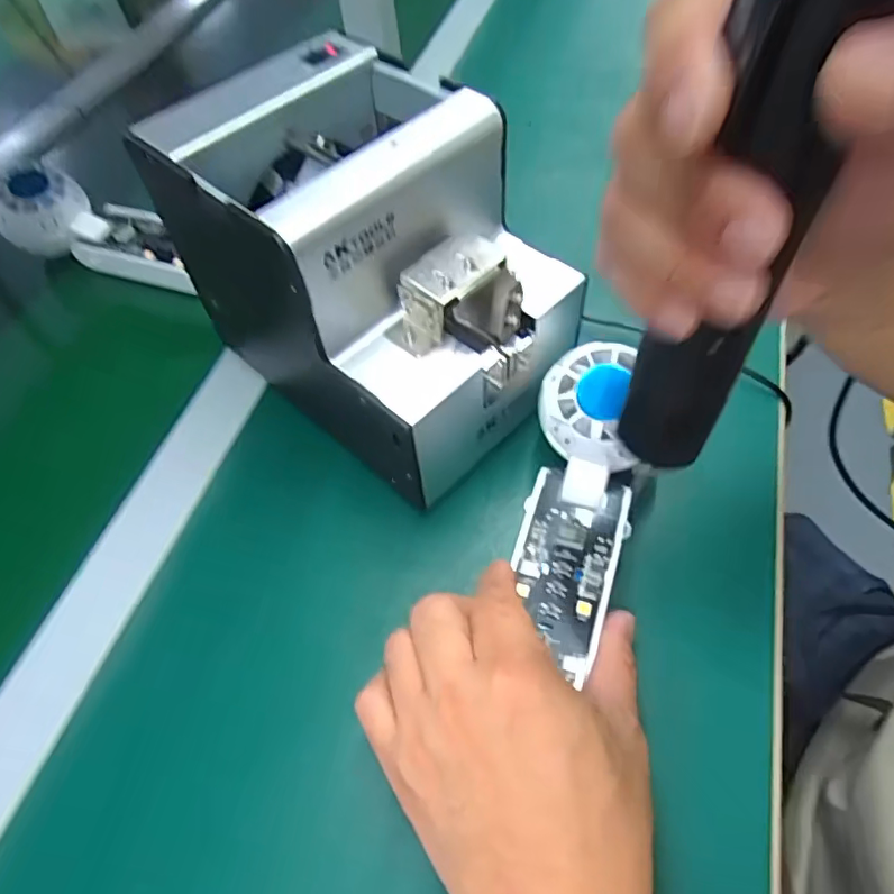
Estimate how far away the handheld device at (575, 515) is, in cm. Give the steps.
Opposite edges: (623, 346), (566, 680)
Real span ~ 15.9 cm
Span in pixels = sqrt((623 - 566)**2 + (680 - 346)**2) = 339 px
Focal length ~ 630 px
Distance = focal length * real span / span in pixels = 630 * 15.9 / 339 = 29.5 cm
